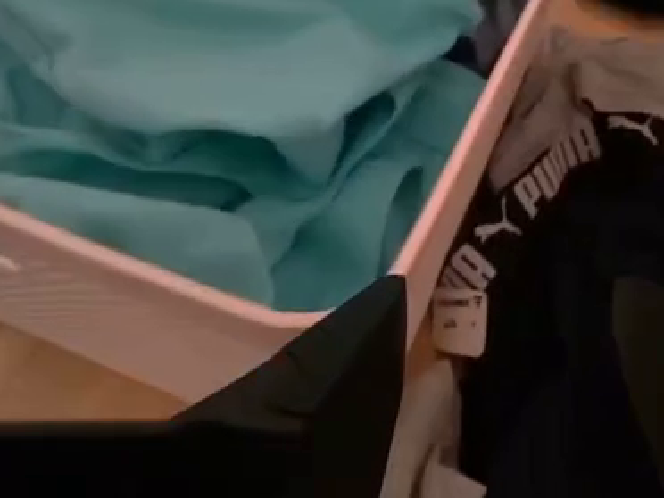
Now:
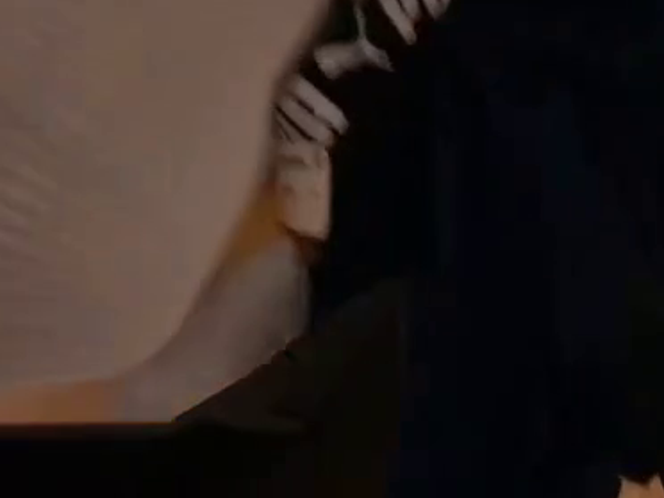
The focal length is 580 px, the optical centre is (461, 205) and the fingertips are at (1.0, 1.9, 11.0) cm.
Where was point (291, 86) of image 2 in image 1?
[459, 248]
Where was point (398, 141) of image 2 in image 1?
[533, 289]
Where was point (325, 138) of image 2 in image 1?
[483, 285]
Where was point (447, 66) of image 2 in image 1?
[562, 235]
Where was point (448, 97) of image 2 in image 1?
[565, 258]
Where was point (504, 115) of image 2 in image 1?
[605, 270]
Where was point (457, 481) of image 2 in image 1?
out of view
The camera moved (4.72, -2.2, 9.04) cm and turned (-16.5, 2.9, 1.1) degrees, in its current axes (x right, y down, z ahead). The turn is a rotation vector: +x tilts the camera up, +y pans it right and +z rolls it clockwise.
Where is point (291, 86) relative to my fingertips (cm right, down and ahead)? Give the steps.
Same point in image 1: (459, 248)
Lens distortion: small
With the camera's turn undone = (459, 248) rotated by (16.5, -2.9, -1.1) degrees = (428, 79)
Disparity in x = 428 - 291 = 137 px
Pixels from centre = 428 - 461 = -33 px
Depth = (focal length × move right - pixels from centre × move ahead) / disparity = (580 × 4.72 - (-33) × 9.04) / 137 = (2737.6 - (-298.32)) / 137 = 3035.92 / 137 = 22.2 cm
Right of the camera = (x - centre x) × depth / focal length = (291 - 461) × 22.2 / 580 = -6.5 cm
Down from the camera = (y - centre y) × depth / focal length = (86 - 205) × 22.2 / 580 = -4.6 cm
From the fingertips = (right, down, depth) - fingertips = (-6.5, -4.6, 22.2) - (1.0, 1.9, 11.0) = (-7.5, -6.5, 11.2) cm
Would closing now pinch that exact spot? no
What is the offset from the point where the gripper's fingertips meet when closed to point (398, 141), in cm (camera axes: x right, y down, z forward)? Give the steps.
Same point in image 1: (533, 289)
Lens distortion: small
With the camera's turn undone = (533, 289) rotated by (16.5, -2.9, -1.1) degrees = (503, 120)
Disparity in x = 503 - 398 = 105 px
Pixels from centre = 503 - 461 = 42 px
Depth = (focal length × move right - pixels from centre × move ahead) / disparity = (580 × 4.72 - 42 × 9.04) / 105 = (2737.6 - 379.68) / 105 = 2357.92 / 105 = 22.5 cm
Right of the camera = (x - centre x) × depth / focal length = (398 - 461) × 22.5 / 580 = -2.4 cm
Down from the camera = (y - centre y) × depth / focal length = (141 - 205) × 22.5 / 580 = -2.5 cm
From the fingertips = (right, down, depth) - fingertips = (-2.4, -2.5, 22.5) - (1.0, 1.9, 11.0) = (-3.4, -4.4, 11.5) cm
Would closing now pinch that exact spot? no
